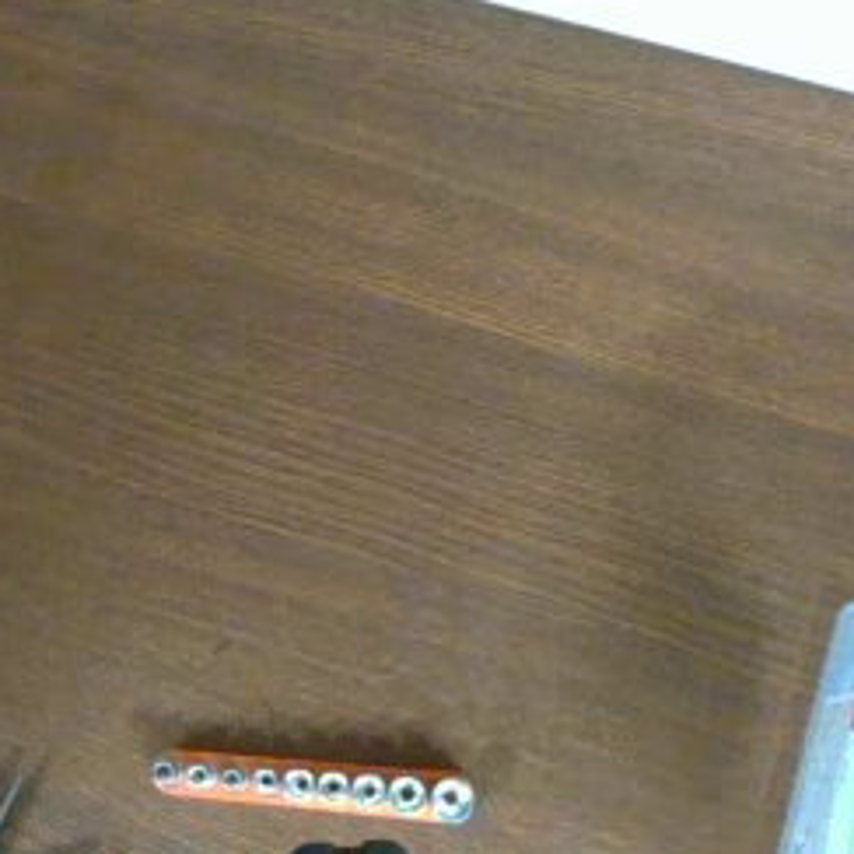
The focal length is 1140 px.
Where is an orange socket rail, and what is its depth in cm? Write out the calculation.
Position in the image: (400, 792)
Edges: (151, 774), (472, 798)
Size in pixels = √((472 - 151)² + (798 - 774)²) = 322 px
Real size ≈ 12.2 cm
Distance = focal length × real size / size in pixels = 1140 × 12.2 / 322 = 43.2 cm
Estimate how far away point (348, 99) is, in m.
0.499
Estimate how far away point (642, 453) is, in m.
0.457
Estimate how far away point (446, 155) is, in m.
0.490
